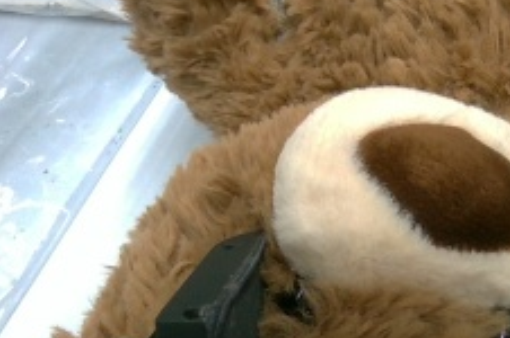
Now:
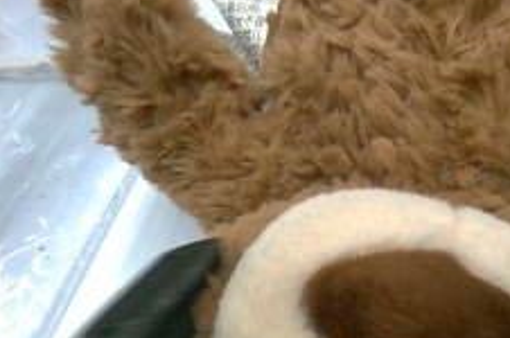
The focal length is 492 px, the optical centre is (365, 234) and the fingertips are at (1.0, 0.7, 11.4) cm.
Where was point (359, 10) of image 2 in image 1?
out of view
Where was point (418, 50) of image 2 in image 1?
out of view
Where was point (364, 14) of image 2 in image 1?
out of view
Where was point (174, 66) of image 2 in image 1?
out of view
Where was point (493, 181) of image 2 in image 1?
[483, 101]
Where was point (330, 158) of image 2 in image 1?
[349, 73]
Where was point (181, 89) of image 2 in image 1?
[215, 4]
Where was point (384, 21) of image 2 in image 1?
out of view
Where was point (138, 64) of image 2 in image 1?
out of view
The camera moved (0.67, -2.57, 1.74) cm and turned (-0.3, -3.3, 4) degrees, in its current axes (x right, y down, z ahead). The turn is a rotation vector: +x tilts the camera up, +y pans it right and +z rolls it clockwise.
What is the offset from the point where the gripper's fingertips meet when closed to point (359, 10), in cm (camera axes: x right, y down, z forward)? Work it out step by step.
Same point in image 1: out of view, so can't triangulate
Depth ≈ 10.7 cm
Right of the camera = (x - centre x) * depth / focal length = (359 - 365) * 10.7 / 492 = -0.1 cm
Down from the camera = (y - centre y) * depth / focal length = (10 - 234) * 10.7 / 492 = -4.9 cm
From the fingertips = (right, down, depth) - fingertips = (-0.1, -4.9, 10.7) - (1.0, 0.7, 11.4) = (-1.1, -5.6, -0.7) cm
Between the fingers? no
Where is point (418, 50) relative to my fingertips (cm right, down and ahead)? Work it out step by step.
Same point in image 1: out of view, so can't triangulate
Depth ≈ 10.6 cm
Right of the camera = (x - centre x) * depth / focal length = (418 - 365) * 10.6 / 492 = 1.1 cm
Down from the camera = (y - centre y) * depth / focal length = (50 - 234) * 10.6 / 492 = -4.0 cm
From the fingertips = (right, down, depth) - fingertips = (1.1, -4.0, 10.6) - (1.0, 0.7, 11.4) = (0.1, -4.7, -0.8) cm
Between the fingers? no
